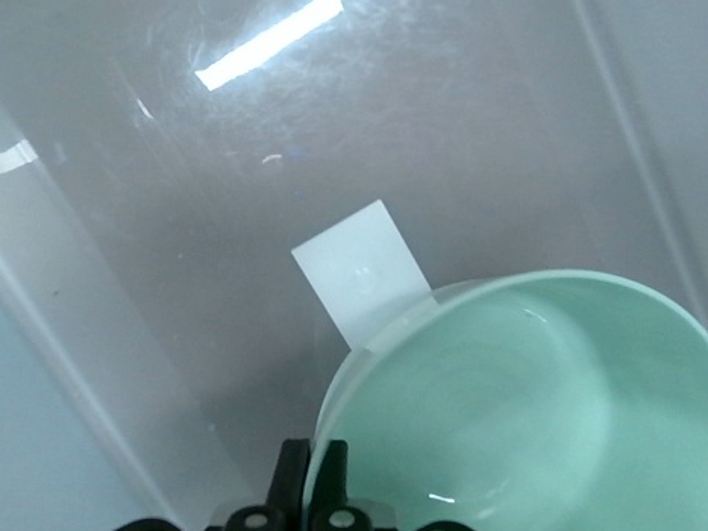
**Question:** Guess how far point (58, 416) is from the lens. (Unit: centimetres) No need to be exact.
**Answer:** Depth: 20 cm.

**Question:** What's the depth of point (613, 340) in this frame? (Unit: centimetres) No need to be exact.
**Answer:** Depth: 18 cm.

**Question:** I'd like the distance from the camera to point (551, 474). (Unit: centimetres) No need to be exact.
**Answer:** It's about 20 cm away.

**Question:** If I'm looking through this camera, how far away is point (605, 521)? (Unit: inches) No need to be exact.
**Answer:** Point (605, 521) sits about 7 in away.

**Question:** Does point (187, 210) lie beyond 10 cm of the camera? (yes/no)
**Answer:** Yes.

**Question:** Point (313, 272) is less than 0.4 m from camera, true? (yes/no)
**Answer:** Yes.

